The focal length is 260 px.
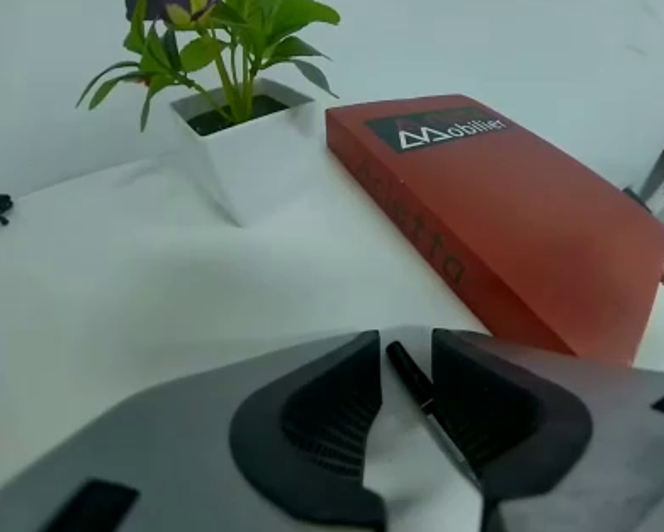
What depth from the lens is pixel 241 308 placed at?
13.4 cm

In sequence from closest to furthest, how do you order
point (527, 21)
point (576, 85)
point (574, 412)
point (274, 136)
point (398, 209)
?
point (574, 412) → point (274, 136) → point (398, 209) → point (527, 21) → point (576, 85)

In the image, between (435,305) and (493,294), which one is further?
(435,305)

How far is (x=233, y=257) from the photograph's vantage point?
0.15 metres

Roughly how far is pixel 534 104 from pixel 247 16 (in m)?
0.48

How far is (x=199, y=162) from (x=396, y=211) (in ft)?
0.37

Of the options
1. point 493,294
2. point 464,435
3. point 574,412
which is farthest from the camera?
point 493,294

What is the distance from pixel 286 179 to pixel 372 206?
2.32 inches

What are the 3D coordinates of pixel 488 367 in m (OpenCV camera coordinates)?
(0.042, 0.031, 0.065)

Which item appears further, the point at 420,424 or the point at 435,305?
the point at 435,305

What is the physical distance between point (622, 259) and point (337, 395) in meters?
0.16

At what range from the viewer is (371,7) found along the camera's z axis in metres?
0.20

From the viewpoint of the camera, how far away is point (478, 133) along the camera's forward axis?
0.16 meters

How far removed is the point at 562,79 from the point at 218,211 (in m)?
0.57

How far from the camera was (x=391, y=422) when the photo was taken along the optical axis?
9.9cm

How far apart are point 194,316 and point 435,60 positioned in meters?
0.37

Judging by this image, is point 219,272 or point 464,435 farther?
point 219,272

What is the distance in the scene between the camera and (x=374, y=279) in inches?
5.41

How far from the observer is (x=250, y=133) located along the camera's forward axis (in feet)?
0.37

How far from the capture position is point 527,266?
9.4cm

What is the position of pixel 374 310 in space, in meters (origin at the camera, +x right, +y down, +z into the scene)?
(0.020, 0.022, 0.127)

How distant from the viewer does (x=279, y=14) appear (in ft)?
0.30

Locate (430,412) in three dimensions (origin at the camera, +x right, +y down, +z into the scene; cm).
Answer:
(3.6, 6.1, 9.7)
